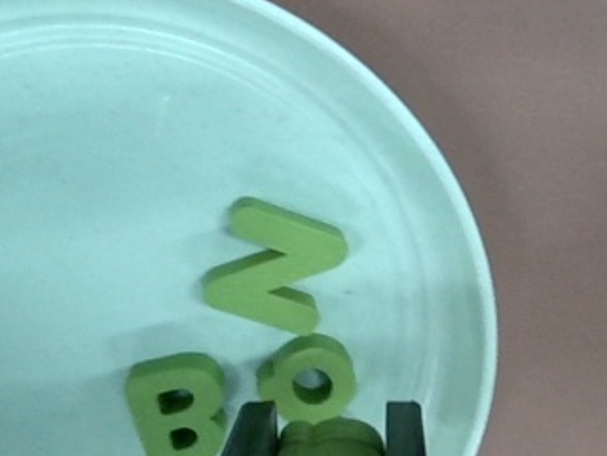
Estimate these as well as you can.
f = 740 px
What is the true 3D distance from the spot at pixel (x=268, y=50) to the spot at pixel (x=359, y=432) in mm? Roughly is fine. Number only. 88
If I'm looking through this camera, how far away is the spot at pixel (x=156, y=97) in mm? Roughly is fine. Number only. 183
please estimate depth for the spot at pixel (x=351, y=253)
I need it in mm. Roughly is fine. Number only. 199
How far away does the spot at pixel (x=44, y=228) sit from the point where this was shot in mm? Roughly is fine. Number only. 195
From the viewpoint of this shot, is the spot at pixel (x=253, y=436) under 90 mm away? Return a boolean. false
